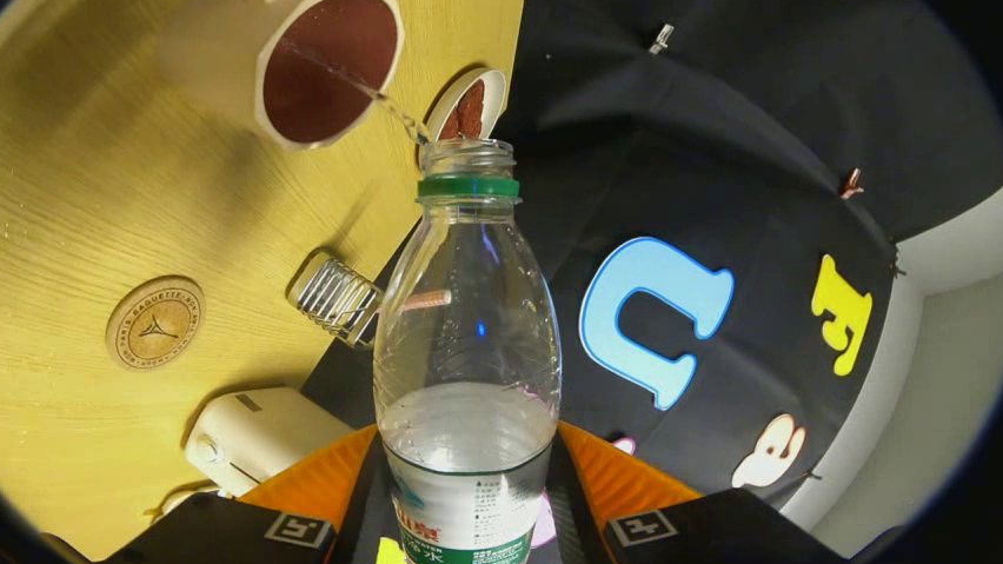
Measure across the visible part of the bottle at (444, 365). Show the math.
Actual size ≈ 5.4 cm
Endpoints: (374, 365), (560, 365)
Size in the image = 560 − 374 = 186 px
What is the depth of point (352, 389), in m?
0.634
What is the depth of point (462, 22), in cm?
38.2
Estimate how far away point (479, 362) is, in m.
0.098
